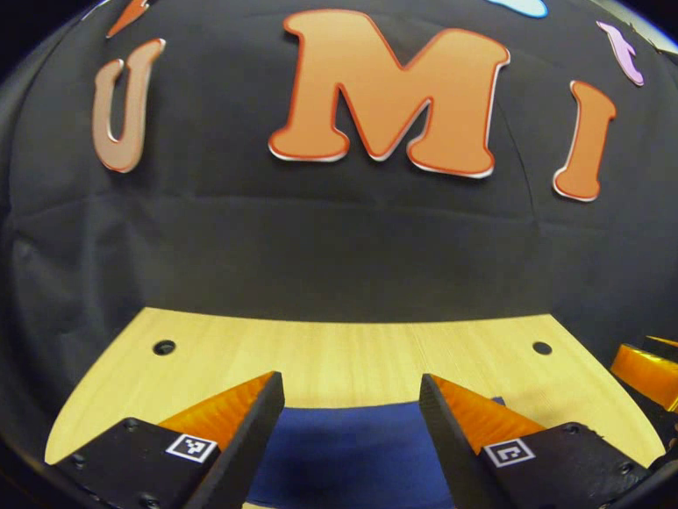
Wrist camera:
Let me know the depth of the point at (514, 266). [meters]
Maybe 0.520 m.
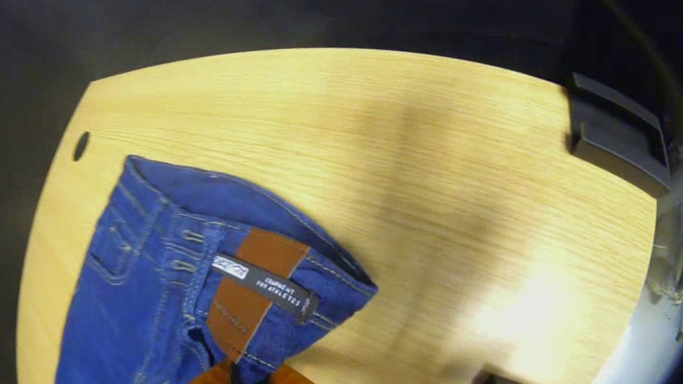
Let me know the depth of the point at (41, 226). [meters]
Maybe 0.322 m.
